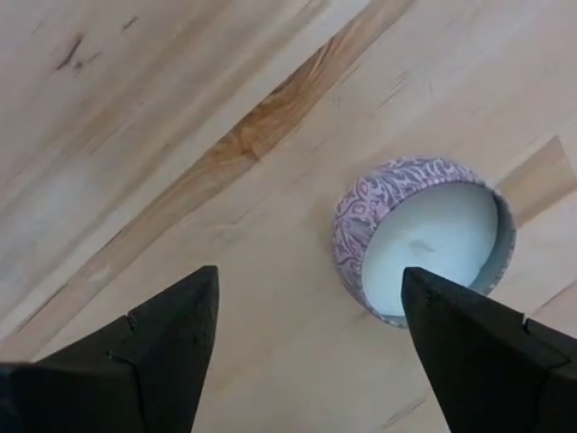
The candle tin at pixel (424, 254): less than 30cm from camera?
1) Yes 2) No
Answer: 1)
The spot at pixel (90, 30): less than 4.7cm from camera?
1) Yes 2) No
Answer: 2)
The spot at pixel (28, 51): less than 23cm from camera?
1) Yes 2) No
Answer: 1)
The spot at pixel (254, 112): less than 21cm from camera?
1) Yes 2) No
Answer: 1)
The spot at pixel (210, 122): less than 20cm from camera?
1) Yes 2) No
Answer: 1)
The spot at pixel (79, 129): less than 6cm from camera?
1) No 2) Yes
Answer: 1)
